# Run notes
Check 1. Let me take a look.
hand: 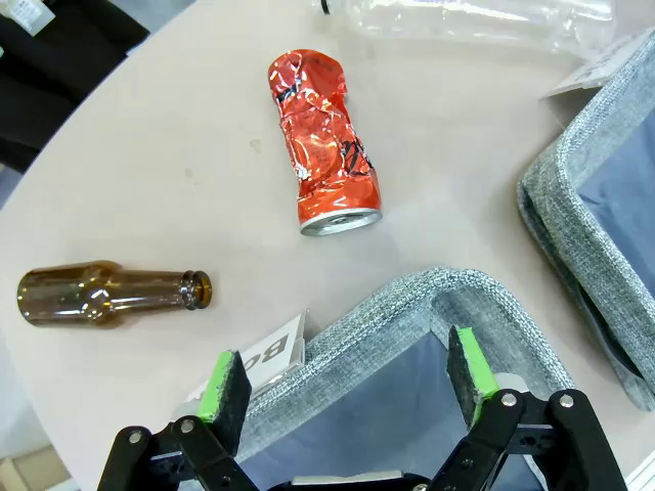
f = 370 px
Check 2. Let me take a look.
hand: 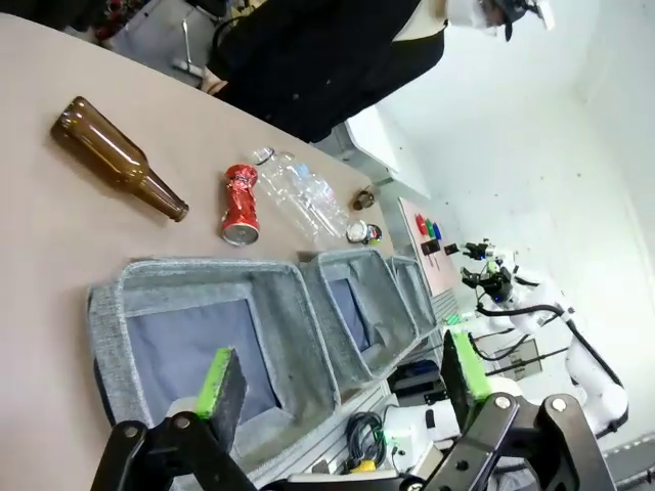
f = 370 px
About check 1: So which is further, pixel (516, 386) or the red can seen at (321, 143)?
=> the red can seen at (321, 143)
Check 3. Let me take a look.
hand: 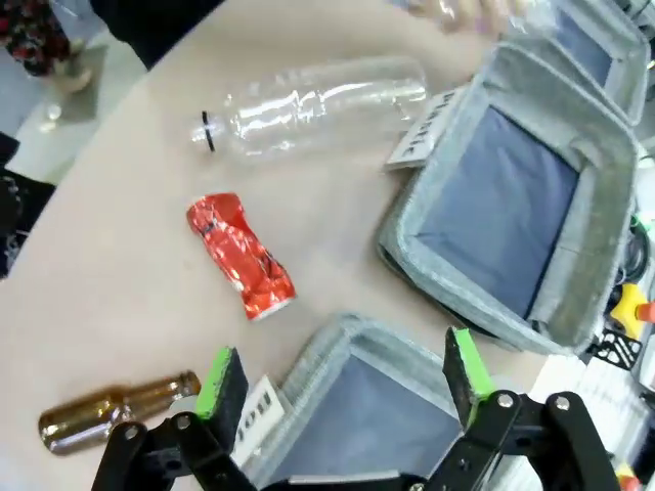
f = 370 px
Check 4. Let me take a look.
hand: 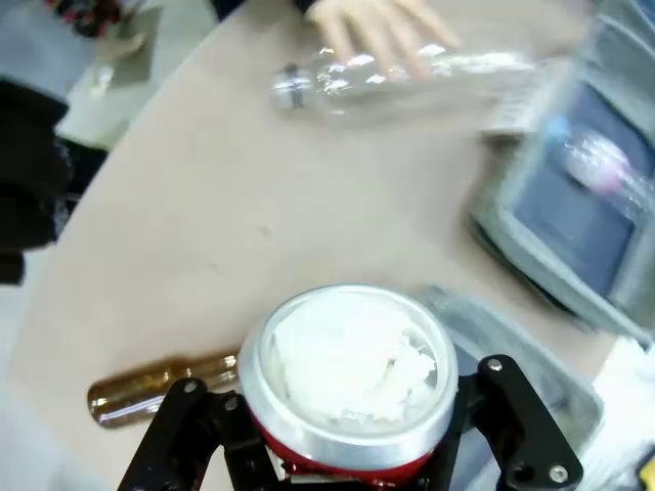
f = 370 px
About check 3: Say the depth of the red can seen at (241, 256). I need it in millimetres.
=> approximately 323 mm
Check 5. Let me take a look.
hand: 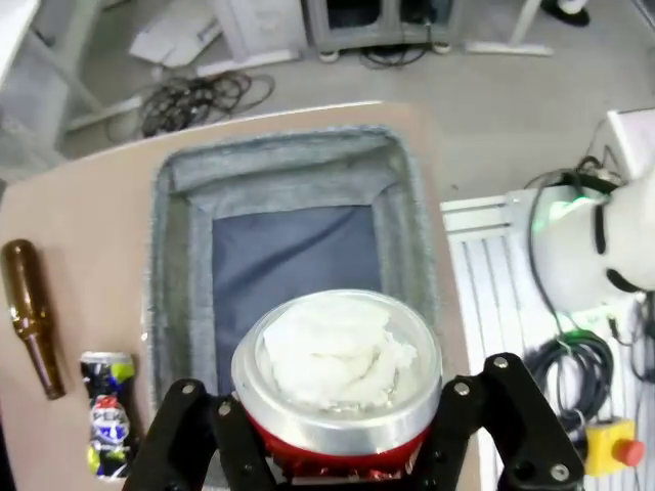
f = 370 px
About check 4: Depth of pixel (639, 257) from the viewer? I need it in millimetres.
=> approximately 313 mm
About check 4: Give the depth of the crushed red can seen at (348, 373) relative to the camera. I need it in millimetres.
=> approximately 96 mm
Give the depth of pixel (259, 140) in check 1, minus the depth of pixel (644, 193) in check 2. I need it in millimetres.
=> -2028 mm
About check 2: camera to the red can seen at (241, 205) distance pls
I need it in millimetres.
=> approximately 521 mm
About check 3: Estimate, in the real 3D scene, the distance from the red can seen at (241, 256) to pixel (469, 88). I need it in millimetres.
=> approximately 278 mm
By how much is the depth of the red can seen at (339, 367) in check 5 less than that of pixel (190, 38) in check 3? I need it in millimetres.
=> 289 mm
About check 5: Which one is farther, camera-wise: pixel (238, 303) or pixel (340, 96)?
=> pixel (340, 96)
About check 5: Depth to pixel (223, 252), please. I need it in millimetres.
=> approximately 352 mm
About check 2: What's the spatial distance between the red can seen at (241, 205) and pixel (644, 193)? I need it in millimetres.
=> approximately 3358 mm
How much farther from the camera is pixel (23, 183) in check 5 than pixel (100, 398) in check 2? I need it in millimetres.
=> 113 mm
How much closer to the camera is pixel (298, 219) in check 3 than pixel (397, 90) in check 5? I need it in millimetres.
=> 999 mm
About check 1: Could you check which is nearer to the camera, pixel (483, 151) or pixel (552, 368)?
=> pixel (552, 368)
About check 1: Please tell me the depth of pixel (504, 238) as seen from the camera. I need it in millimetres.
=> approximately 236 mm
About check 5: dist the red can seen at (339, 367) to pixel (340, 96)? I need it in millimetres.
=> approximately 1422 mm
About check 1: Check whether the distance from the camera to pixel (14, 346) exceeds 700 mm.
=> nope
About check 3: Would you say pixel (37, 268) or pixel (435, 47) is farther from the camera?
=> pixel (435, 47)
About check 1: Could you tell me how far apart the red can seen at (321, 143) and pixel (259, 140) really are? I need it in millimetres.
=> approximately 72 mm
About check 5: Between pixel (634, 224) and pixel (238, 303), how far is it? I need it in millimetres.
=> approximately 387 mm
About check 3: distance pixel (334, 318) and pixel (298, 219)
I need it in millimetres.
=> approximately 106 mm
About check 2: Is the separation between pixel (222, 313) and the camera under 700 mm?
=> yep
